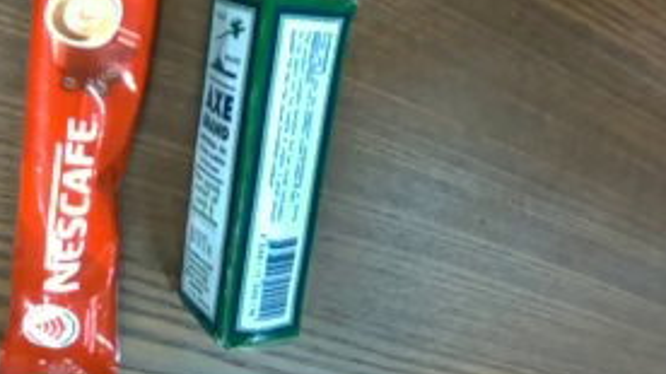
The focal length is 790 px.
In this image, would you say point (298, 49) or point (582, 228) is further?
point (582, 228)

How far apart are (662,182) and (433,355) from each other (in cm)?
11.4

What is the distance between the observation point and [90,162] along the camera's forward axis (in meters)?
0.193

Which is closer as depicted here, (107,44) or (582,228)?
(107,44)

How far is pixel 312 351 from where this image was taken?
268 millimetres

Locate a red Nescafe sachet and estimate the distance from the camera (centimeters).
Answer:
(80, 88), 18.9 centimeters

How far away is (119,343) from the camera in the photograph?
0.756 ft

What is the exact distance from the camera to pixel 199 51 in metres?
0.212

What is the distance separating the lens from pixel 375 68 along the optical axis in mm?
243

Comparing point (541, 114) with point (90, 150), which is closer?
point (90, 150)

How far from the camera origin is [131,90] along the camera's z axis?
0.195m

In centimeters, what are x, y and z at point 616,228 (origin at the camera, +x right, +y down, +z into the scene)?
(10.7, 1.6, 32.3)

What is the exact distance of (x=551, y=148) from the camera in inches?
11.43

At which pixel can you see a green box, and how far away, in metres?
(259, 162), 0.193 metres

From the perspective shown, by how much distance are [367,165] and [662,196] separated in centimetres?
13.9

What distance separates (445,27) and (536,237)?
0.310 feet

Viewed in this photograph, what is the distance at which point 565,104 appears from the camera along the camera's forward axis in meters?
0.286

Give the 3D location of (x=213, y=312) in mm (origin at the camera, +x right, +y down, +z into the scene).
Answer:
(-33, 34, 208)

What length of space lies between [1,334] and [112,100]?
0.250 feet
